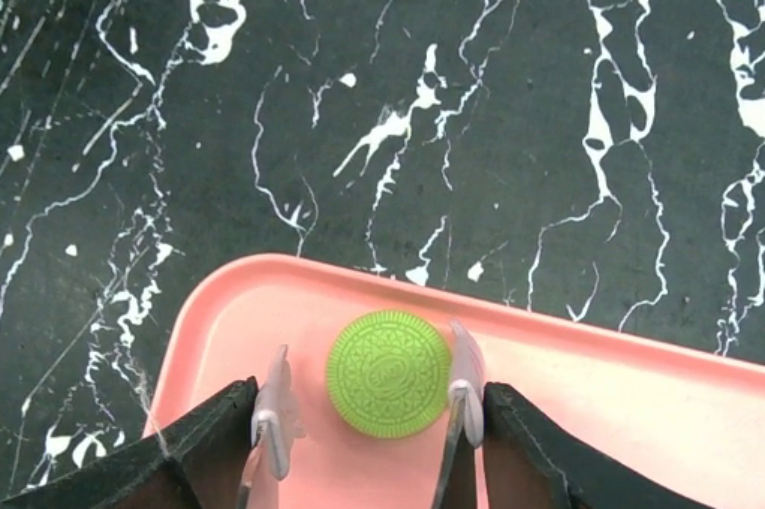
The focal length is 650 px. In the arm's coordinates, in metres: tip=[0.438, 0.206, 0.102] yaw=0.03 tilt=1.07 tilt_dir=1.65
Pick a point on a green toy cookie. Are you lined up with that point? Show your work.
Green toy cookie: at (388, 373)
Where the gripper would land if lowered straight down: (397, 412)
Error right in the image ≈ -0.003 m
Error up in the image ≈ 0.013 m
Image right, in the arm's axes = (cos(yaw), sin(yaw)) = (cos(0.03), sin(0.03)) = (1.000, 0.030)
Image up, in the arm's axes = (-sin(yaw), cos(yaw)) = (-0.030, 1.000)
Move = error right × image right + error up × image up = -0.003 × (1.000, 0.030) + 0.013 × (-0.030, 1.000) = (-0.003, 0.013) m
Goal = tip + move = (0.438, 0.206) + (-0.003, 0.013) = (0.435, 0.219) m
Length of the move = √((-0.003)² + 0.013²) = 0.013 m
Lined up (within 0.02 m)? 0.013 < 0.02, so yes
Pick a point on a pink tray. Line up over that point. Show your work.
Pink tray: at (693, 434)
Where the gripper would land if lowered straight down: (397, 412)
Error right in the image ≈ 0.101 m
Error up in the image ≈ -0.009 m
Image right, in the arm's axes = (cos(yaw), sin(yaw)) = (cos(0.03), sin(0.03)) = (1.000, 0.030)
Image up, in the arm's axes = (-sin(yaw), cos(yaw)) = (-0.030, 1.000)
Move = error right × image right + error up × image up = 0.101 × (1.000, 0.030) + (-0.009) × (-0.030, 1.000) = (0.101, -0.006) m
Goal = tip + move = (0.438, 0.206) + (0.101, -0.006) = (0.539, 0.200) m
Length of the move = √(0.101² + (-0.006)²) = 0.101 m
Lined up before the move (within 0.02 m)? 0.101 ≥ 0.02, so no
